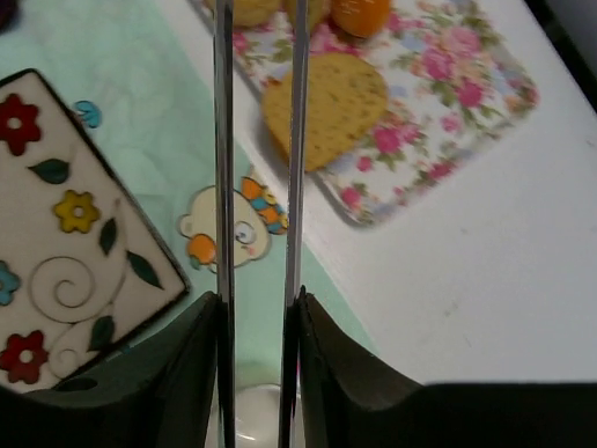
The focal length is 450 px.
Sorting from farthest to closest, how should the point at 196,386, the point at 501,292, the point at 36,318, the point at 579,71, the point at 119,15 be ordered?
the point at 579,71, the point at 501,292, the point at 119,15, the point at 36,318, the point at 196,386

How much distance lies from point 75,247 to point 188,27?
20.2 cm

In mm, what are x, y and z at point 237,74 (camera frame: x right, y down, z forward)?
(-51, -125, 385)

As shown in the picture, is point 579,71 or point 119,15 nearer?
point 119,15

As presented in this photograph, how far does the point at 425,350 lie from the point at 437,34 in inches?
11.08

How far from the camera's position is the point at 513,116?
0.421 m

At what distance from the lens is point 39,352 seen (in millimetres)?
316

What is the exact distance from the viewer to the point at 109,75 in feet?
1.194

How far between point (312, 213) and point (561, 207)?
236mm

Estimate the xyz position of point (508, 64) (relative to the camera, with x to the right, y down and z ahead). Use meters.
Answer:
(0.189, -0.144, 0.424)

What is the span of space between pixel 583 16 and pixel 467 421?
1.703ft

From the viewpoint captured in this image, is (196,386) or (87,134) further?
(87,134)

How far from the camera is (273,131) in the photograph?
0.339 m

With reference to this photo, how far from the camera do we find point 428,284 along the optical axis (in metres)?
0.394

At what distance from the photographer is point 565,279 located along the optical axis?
1.377ft

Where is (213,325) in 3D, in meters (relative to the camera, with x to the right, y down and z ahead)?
(-0.024, 0.029, 0.127)

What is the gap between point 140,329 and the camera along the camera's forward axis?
327mm

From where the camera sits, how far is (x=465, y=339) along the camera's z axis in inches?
15.51

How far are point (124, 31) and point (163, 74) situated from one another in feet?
0.155

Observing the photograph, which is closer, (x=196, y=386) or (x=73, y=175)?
(x=196, y=386)

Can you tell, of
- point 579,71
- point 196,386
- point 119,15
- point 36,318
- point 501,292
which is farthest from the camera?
point 579,71

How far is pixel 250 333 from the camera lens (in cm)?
35.9

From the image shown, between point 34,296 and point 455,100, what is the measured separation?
38.6cm
